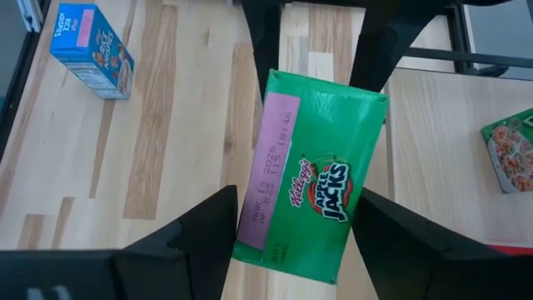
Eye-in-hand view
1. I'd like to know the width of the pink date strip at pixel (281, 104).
approximately 10 mm
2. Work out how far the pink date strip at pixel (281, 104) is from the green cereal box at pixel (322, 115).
approximately 14 mm
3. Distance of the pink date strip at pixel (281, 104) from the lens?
approximately 91 mm
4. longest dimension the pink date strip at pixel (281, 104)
approximately 54 mm
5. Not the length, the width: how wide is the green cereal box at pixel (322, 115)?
approximately 38 mm
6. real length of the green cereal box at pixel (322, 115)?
approximately 67 mm
